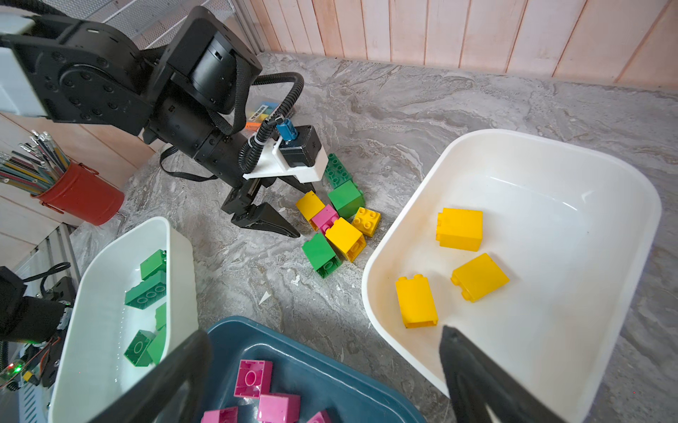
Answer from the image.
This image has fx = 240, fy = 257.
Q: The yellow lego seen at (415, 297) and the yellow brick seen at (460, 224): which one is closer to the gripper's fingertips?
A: yellow lego
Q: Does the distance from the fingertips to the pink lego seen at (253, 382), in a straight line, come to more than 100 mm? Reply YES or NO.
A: YES
